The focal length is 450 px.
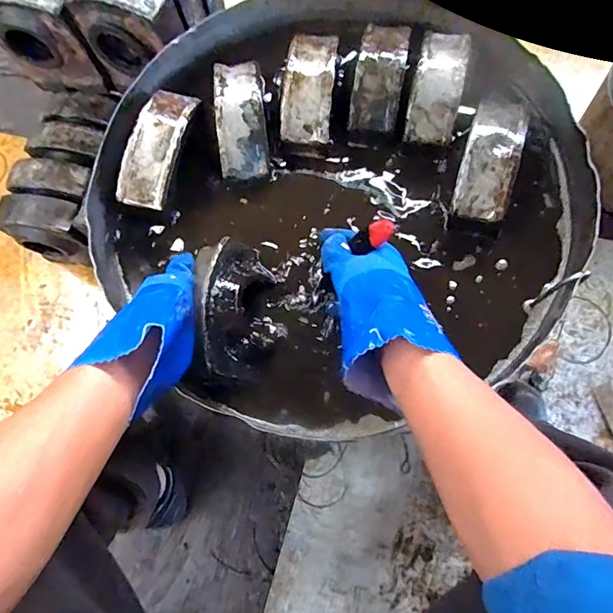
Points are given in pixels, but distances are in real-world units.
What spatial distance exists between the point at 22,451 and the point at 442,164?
529 millimetres

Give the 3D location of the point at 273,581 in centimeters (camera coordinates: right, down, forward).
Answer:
(-5.5, 45.5, 73.9)

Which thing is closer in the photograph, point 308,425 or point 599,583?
point 599,583

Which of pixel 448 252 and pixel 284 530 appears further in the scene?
pixel 284 530

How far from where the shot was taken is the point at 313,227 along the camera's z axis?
55.6 centimetres

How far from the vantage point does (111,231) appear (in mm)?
566

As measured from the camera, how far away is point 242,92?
0.562 meters

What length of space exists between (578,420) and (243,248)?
0.661 meters

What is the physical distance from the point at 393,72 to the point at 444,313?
30.3 centimetres

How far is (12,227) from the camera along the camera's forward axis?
0.816m

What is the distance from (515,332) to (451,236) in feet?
0.446

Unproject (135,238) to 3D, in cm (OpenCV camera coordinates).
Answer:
(-22.3, -8.8, 58.2)

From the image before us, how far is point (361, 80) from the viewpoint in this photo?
556mm

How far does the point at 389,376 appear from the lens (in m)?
0.373

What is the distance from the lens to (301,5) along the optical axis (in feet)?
2.047

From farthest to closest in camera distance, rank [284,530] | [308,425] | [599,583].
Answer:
[284,530] > [308,425] > [599,583]

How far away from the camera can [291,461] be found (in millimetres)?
790

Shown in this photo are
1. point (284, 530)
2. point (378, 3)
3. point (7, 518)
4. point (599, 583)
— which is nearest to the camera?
point (599, 583)

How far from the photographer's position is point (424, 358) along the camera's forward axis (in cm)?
34.5

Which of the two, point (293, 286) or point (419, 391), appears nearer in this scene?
point (419, 391)

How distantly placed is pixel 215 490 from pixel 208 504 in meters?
0.026

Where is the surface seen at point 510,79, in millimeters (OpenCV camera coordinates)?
(257, -285, 562)

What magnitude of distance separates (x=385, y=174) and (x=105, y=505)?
1.688 feet
